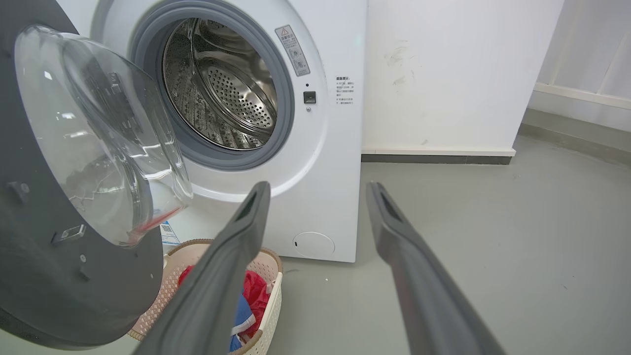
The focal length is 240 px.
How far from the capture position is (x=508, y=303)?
567mm

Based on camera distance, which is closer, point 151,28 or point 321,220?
point 151,28

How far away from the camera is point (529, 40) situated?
799 millimetres

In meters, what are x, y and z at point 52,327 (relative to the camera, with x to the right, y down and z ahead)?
(-0.190, 0.111, 0.164)

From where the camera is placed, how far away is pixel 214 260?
7.2cm

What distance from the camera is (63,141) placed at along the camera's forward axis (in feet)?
0.65

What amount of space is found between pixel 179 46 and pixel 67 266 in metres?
0.73

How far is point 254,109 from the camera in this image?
0.87 meters

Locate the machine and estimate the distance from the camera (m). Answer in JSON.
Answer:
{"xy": [315, 173], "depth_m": 0.511}

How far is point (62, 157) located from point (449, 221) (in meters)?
0.92

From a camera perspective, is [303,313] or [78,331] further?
[303,313]

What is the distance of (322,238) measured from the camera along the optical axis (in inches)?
24.57

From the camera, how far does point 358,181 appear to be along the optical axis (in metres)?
0.51

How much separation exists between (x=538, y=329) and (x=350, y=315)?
419 millimetres

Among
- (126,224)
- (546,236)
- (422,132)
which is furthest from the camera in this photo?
(422,132)

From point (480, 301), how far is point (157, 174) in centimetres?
72.6

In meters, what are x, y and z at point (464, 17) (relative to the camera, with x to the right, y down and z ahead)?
(0.508, -0.528, 0.792)

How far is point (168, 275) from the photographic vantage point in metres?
0.57
